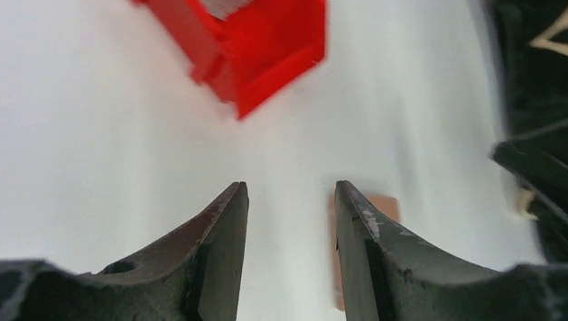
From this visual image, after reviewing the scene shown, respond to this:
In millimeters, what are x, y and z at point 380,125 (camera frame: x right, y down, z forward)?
(110, -40, 436)

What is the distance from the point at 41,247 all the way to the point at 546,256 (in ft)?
1.852

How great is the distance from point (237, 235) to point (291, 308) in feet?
0.786

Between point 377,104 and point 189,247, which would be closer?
point 189,247

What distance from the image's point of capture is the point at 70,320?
0.129 ft

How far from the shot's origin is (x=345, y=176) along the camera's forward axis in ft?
1.310

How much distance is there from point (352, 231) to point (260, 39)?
319 millimetres

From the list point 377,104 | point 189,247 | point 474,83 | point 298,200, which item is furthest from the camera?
point 474,83

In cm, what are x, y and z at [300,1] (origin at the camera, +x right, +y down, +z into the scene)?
(1.5, -14.7, 35.0)

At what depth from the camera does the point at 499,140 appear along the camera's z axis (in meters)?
0.522

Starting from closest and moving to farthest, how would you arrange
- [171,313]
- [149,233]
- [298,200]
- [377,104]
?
[171,313]
[149,233]
[298,200]
[377,104]

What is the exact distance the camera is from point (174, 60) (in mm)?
350

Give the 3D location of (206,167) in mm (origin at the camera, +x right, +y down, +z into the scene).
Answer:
(-67, 5, 340)

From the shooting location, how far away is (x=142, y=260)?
0.079m

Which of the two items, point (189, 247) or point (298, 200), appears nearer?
point (189, 247)

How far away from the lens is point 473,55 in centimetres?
54.4

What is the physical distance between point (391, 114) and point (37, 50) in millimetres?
349

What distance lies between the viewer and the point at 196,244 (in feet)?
0.288

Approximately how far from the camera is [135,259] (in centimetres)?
8.1

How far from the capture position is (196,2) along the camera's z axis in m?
0.284

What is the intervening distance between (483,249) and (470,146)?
0.128 meters

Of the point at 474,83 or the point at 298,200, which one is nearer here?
the point at 298,200
